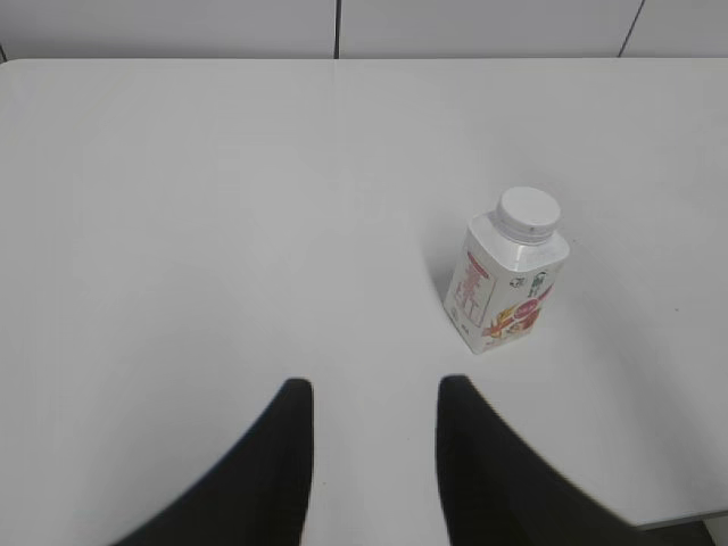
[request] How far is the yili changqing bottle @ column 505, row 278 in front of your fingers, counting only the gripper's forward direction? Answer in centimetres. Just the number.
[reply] 23.8
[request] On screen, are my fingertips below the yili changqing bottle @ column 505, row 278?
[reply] yes
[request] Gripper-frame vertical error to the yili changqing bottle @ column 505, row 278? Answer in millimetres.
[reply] down: 70
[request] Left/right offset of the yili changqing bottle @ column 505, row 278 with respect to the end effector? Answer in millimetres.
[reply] right: 89
